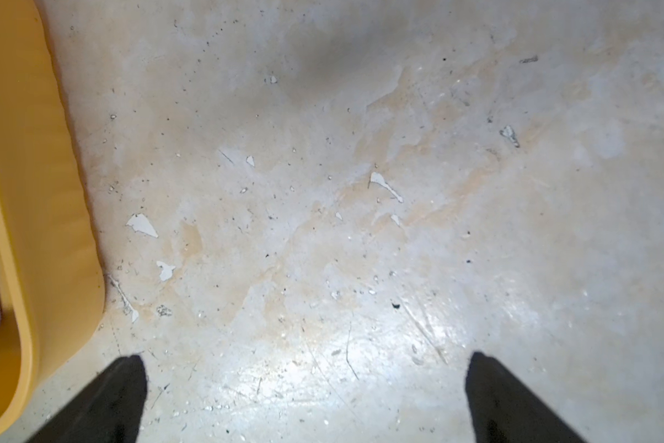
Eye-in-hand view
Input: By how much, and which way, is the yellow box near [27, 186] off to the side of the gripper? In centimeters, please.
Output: left 12.8
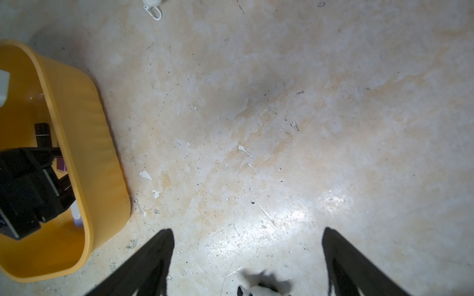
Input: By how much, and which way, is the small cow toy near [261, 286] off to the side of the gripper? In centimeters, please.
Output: right 2.5
